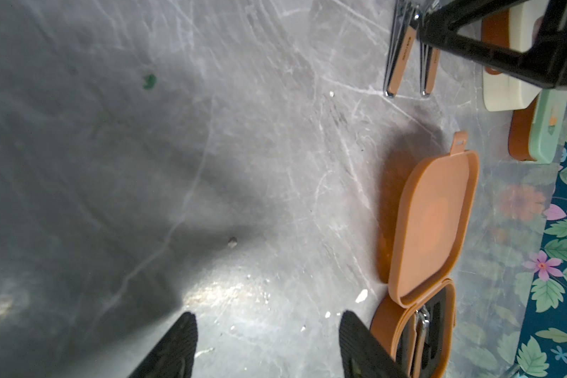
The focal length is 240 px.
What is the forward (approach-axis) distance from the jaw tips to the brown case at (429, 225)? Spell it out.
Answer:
Eighty-eight millimetres.
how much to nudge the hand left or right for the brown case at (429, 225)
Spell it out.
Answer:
Right one hundred twenty-one millimetres.
